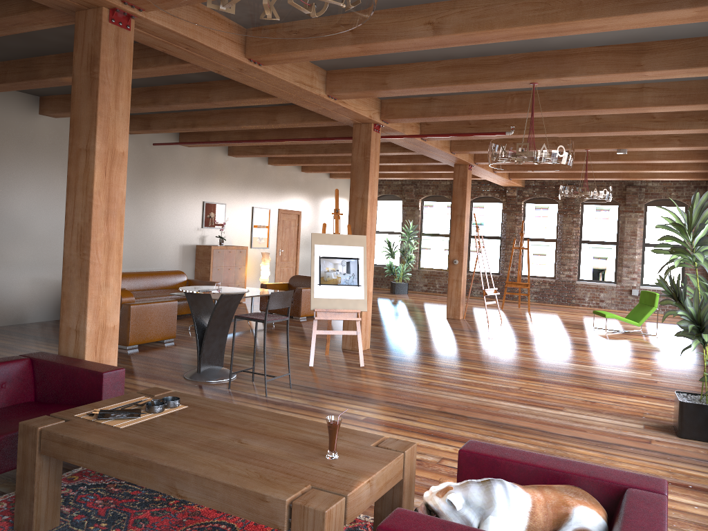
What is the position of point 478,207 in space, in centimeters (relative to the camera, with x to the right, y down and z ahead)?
(348, -82, 1716)

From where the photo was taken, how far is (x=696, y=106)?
6.57 metres

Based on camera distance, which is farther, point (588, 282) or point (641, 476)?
point (588, 282)

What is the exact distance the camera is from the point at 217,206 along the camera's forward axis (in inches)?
504

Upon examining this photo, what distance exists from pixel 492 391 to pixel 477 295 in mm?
10690

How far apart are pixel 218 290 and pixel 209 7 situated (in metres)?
4.39

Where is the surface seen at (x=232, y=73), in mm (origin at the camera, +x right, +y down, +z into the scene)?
(-1190, -1605, 6009)

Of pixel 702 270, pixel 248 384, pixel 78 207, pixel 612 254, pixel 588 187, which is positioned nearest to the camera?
pixel 78 207

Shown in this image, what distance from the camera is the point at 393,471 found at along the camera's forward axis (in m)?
2.76

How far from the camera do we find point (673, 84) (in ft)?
21.6

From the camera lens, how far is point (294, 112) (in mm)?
8809

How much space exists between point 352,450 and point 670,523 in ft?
6.67

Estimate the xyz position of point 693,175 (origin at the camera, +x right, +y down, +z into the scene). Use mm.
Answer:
(7163, -1291, 12910)

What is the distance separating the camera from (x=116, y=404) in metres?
3.39

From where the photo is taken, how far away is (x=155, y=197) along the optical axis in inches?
445

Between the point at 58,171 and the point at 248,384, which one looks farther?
the point at 58,171

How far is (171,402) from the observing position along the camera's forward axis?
3351 millimetres

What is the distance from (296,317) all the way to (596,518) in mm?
8972

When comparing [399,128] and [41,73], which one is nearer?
[41,73]

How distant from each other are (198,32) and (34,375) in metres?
2.91

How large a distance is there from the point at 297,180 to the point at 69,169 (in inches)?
439

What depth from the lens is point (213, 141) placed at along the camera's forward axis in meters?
10.5

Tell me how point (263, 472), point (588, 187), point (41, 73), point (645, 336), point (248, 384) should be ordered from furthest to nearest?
point (645, 336)
point (588, 187)
point (41, 73)
point (248, 384)
point (263, 472)
